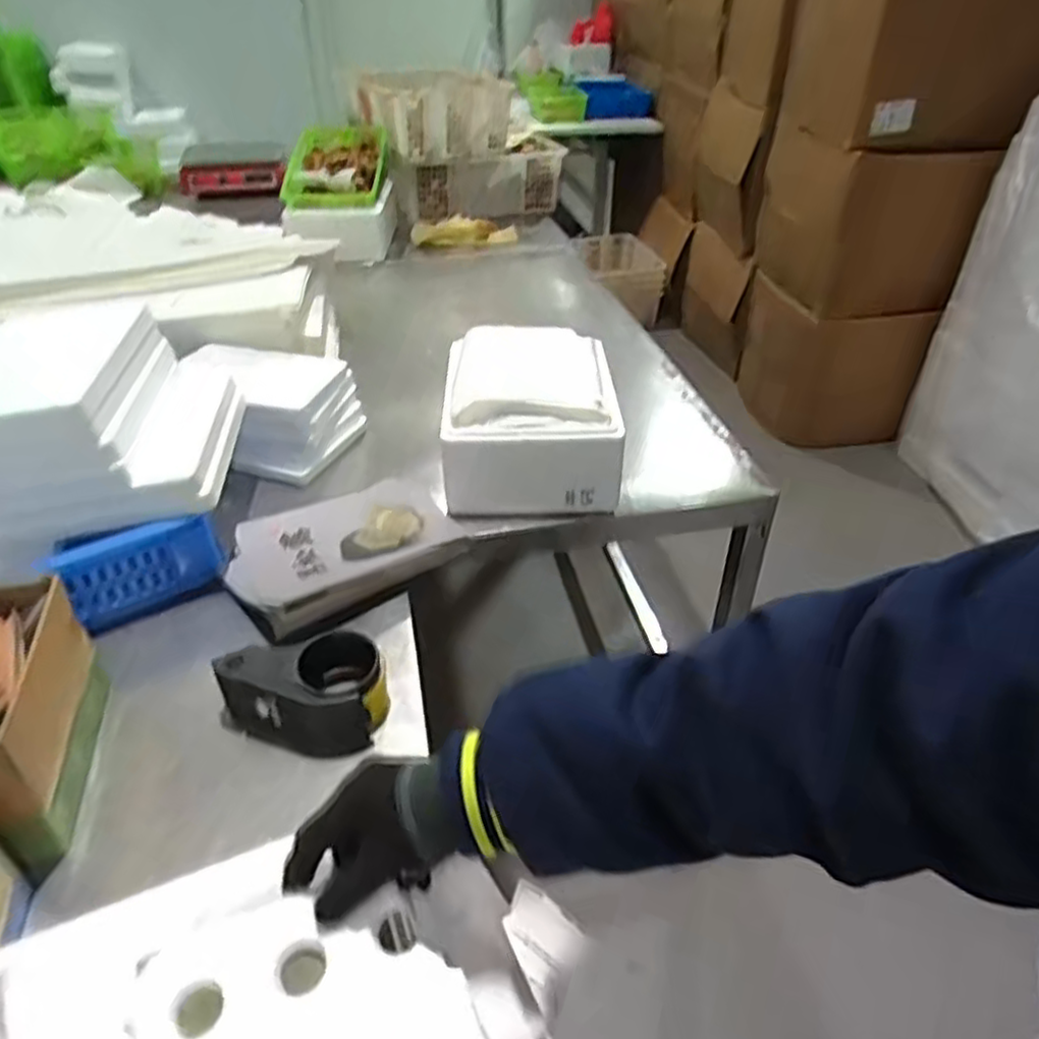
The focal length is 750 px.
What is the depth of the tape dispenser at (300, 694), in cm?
70.5
